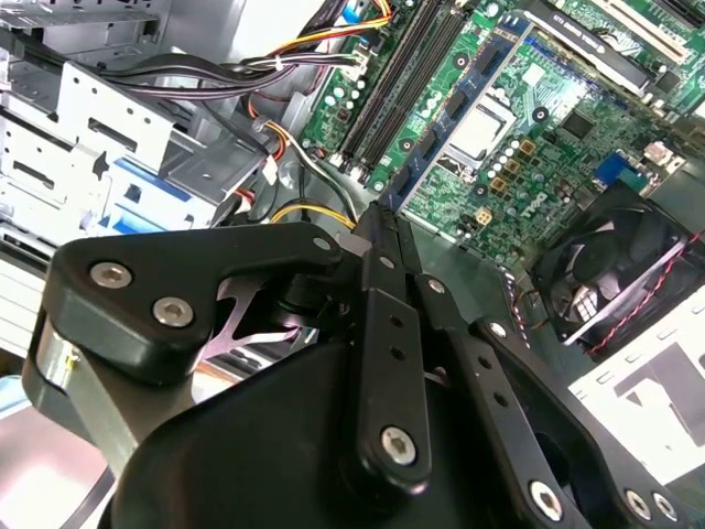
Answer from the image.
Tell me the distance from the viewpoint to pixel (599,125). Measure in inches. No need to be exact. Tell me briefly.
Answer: It's about 13 inches away.
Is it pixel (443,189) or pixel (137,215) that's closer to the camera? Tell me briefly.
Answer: pixel (137,215)
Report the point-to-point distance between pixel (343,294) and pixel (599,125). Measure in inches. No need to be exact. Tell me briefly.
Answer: That's roughly 13 inches.
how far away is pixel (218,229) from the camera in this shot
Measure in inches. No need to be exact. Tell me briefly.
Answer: The camera is 4 inches from pixel (218,229).
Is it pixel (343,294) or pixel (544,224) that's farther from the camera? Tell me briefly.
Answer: Pixel (544,224).
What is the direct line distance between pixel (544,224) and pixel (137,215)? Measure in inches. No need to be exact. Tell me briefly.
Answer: That's roughly 13 inches.
